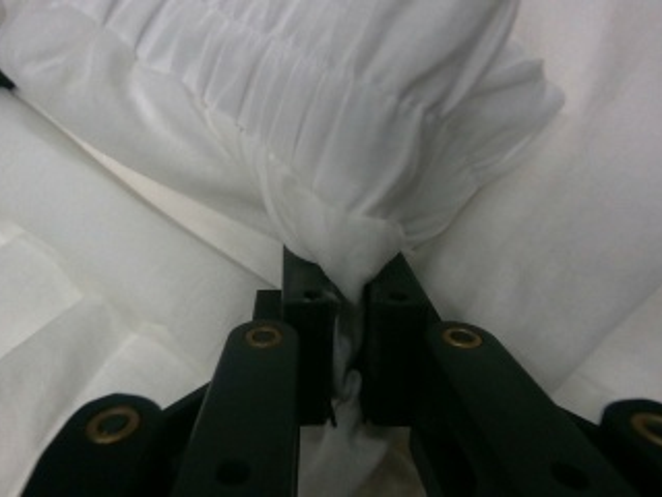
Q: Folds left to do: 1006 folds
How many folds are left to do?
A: There are 1006 folds left to do.
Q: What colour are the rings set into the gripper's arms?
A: The rings are a brassy gold colour.
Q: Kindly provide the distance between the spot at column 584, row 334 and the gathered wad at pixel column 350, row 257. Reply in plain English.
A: Best guess: 5.6 centimetres.
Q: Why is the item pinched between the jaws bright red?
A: It isn't red; it's white.
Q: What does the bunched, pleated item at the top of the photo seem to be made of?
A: It seems to be made of thin, soft fabric.
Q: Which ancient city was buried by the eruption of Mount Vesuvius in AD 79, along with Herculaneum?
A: The ancient city was Pompeii.
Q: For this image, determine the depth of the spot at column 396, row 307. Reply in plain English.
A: Approximately 7.7 centimetres.
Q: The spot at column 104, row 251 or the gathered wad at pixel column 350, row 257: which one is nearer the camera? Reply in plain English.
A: I'd say the gathered wad at pixel column 350, row 257.
